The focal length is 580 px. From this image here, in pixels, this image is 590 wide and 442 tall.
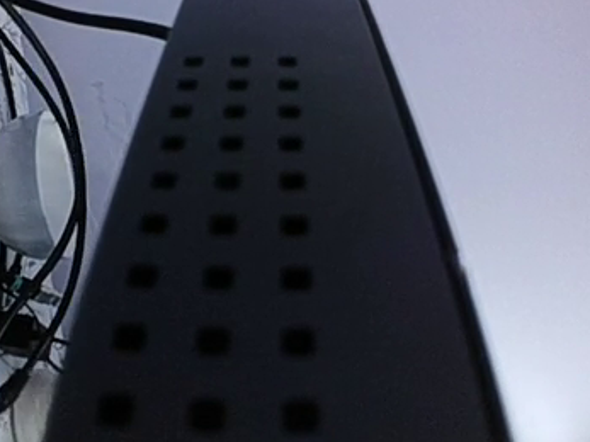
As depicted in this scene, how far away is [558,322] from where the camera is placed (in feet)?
2.586

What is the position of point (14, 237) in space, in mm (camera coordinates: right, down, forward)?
(-202, 16, 386)

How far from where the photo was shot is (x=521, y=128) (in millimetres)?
774

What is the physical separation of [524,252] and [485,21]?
33.2cm

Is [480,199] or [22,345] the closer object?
[22,345]

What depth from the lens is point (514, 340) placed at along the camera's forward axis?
774 millimetres

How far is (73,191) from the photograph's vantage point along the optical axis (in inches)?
18.19

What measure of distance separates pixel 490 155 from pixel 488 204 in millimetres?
68

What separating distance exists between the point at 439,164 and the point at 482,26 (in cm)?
21.2

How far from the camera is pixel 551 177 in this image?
785mm

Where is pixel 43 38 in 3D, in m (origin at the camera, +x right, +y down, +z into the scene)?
(-0.314, -0.222, 0.649)

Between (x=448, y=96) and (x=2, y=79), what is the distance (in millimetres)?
553

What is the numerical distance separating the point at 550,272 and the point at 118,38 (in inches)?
26.46

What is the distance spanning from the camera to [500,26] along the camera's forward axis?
30.21 inches

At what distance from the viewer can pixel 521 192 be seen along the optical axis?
77.4 centimetres

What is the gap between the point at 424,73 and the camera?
29.34 inches

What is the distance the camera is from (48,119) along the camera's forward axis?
41.4 cm

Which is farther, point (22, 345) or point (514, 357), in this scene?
point (514, 357)

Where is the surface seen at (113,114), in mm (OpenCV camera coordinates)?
(-220, -126, 668)

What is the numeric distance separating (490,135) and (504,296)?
0.736 ft
